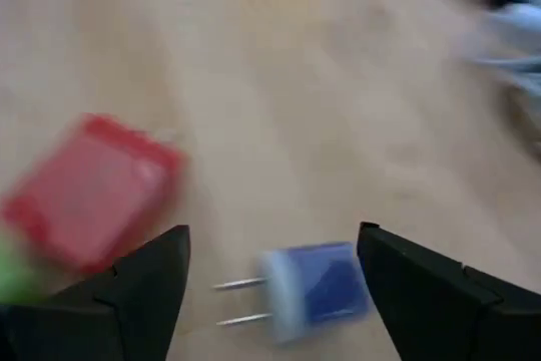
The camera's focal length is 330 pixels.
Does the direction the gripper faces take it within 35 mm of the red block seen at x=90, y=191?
no
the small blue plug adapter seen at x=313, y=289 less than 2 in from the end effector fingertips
yes
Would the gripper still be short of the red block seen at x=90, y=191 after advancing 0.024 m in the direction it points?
no
